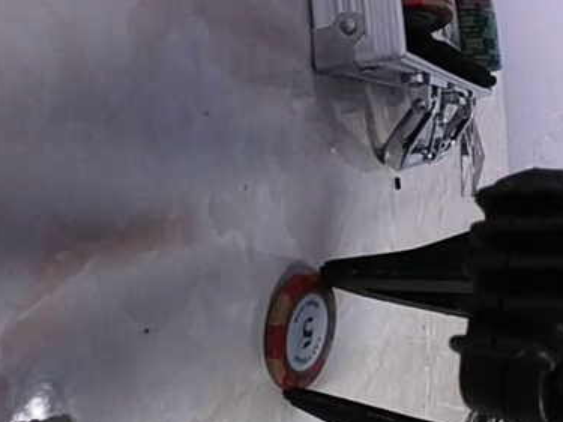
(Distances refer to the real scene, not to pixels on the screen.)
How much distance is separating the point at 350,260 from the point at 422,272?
28 millimetres

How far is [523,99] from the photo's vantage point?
0.704m

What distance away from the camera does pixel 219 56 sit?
0.136m

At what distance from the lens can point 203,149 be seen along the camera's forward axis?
0.428 feet

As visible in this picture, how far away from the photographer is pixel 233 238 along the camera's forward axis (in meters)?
0.142

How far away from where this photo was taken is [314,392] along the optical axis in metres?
0.158

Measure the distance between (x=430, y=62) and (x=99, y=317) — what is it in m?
0.153

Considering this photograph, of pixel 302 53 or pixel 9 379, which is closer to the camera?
pixel 9 379

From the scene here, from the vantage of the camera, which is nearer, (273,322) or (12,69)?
(12,69)

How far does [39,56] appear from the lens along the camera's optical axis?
8.9cm

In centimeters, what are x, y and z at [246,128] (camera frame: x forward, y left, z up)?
(14.7, 1.0, 2.3)

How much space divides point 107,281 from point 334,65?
0.111 m

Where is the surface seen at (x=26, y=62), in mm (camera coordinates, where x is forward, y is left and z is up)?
(86, 46, 27)

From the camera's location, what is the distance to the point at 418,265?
15.0 cm

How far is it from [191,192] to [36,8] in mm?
57

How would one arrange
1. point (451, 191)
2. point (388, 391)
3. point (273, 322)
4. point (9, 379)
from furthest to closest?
point (451, 191) > point (388, 391) > point (273, 322) > point (9, 379)

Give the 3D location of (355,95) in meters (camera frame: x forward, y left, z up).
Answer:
(0.212, -0.030, 0.047)

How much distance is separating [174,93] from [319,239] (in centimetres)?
8.3

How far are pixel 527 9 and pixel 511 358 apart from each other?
30.27 inches

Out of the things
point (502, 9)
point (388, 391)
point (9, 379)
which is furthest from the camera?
point (502, 9)

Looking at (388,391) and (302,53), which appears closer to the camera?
(302,53)

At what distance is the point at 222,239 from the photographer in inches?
5.41

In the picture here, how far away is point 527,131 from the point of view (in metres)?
0.708
